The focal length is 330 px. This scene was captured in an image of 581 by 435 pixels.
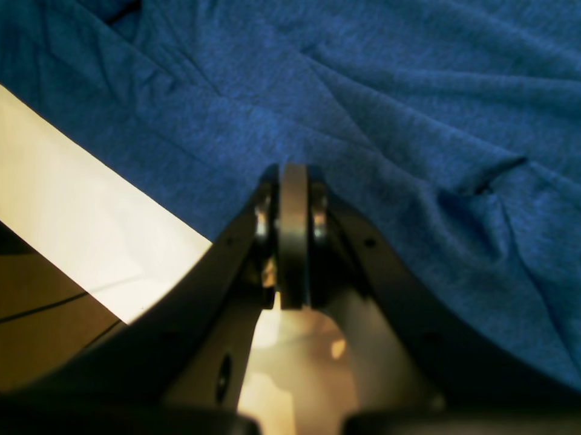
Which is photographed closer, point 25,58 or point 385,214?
point 385,214

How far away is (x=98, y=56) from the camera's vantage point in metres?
0.236

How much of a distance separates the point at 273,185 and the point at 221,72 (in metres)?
0.129

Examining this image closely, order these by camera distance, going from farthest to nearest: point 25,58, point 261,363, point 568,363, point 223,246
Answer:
point 25,58 → point 261,363 → point 568,363 → point 223,246

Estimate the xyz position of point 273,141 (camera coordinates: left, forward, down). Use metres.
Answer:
(0.010, 0.191, -0.044)

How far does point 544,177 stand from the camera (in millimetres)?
145

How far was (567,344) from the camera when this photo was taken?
0.144 meters

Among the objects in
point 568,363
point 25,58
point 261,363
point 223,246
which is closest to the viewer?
point 223,246

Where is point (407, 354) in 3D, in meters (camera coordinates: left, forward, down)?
(-0.019, 0.055, 0.023)

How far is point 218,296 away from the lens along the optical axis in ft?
0.220

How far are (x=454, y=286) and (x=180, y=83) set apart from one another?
0.198m

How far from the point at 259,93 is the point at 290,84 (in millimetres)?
20

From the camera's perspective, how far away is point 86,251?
0.249 meters

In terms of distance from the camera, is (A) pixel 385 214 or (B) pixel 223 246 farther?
(A) pixel 385 214

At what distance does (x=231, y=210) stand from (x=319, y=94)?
0.085 metres

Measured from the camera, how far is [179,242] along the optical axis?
8.64 inches

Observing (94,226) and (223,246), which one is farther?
(94,226)

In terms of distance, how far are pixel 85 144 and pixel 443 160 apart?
0.241m

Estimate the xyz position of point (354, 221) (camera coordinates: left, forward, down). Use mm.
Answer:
(-18, 92, 1)

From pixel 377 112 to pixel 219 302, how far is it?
13.9 cm

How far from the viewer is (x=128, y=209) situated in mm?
233

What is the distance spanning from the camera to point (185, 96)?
0.211 meters

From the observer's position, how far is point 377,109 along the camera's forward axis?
17.0 centimetres
